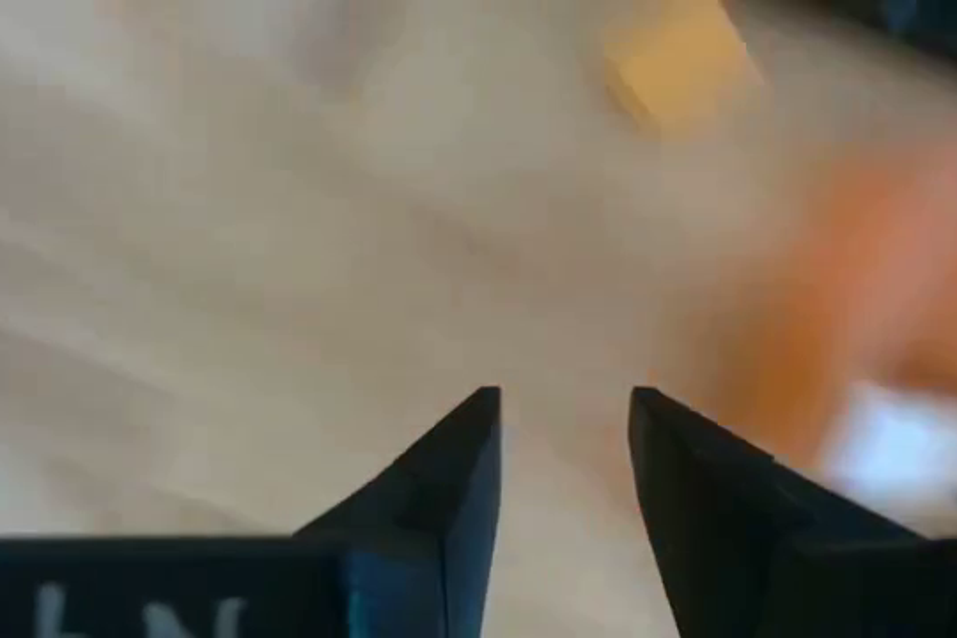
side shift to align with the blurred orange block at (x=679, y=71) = Right: 3.8 centimeters
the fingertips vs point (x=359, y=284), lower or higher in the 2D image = Lower
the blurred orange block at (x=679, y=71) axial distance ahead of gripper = 9.6 centimeters
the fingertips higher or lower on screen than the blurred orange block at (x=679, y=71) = Lower
